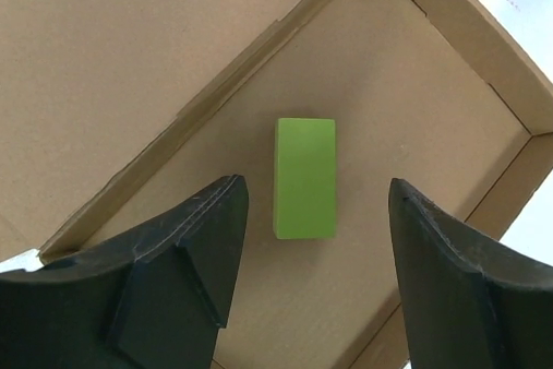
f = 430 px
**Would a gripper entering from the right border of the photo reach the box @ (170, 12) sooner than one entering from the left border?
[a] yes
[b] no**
[b] no

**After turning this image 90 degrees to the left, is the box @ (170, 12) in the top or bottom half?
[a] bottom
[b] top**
[a] bottom

